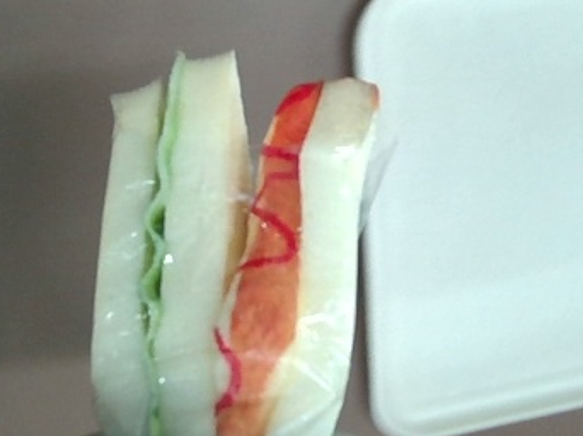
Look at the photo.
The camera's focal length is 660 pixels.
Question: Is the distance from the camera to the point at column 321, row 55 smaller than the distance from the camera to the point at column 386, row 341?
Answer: yes

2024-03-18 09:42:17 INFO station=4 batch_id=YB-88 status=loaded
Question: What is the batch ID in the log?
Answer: YB-88

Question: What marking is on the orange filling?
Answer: Wavy red lines

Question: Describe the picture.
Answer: Sandwich pieces with green and orange-red fillings, in what looks like clear wrap, are seen next to a white tray on a grey-brown surface.

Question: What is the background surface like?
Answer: It is a plain, dull grey-brown surface.

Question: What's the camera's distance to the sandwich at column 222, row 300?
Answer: 0.111 meters

